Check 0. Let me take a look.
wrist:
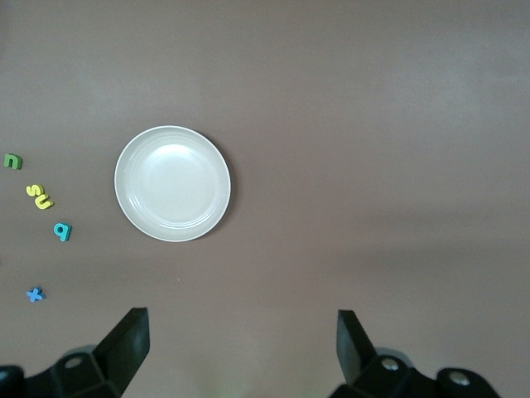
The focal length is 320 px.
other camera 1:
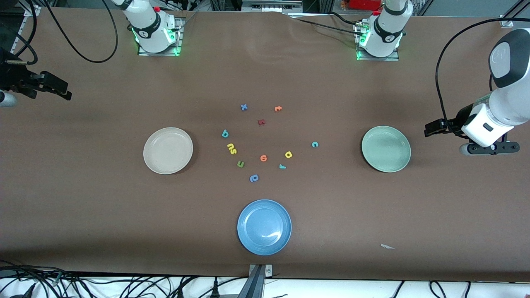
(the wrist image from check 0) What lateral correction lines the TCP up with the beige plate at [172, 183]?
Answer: 15.0 cm to the left
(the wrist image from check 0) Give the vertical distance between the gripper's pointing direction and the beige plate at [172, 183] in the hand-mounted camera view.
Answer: 4.2 cm up
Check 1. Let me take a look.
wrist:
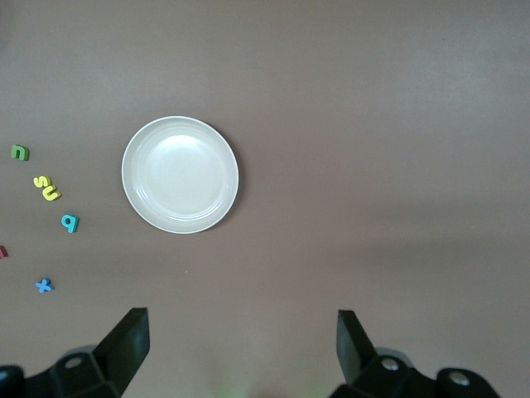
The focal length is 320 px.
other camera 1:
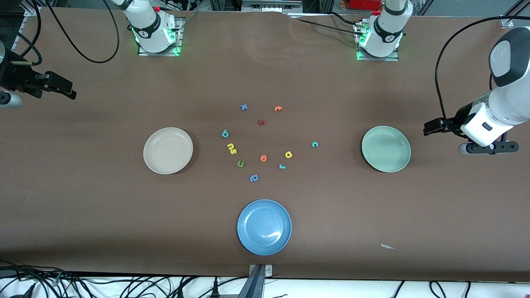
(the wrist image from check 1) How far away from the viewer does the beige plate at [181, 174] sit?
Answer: approx. 55.4 cm
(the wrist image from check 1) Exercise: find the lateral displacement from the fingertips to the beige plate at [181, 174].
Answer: 13.4 cm to the left
